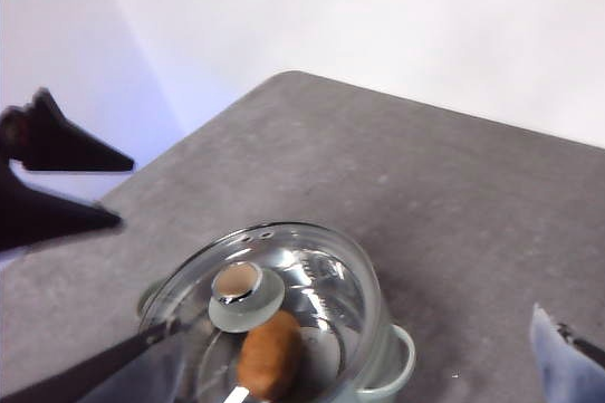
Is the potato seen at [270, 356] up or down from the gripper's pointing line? down
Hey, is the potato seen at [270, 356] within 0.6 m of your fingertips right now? yes
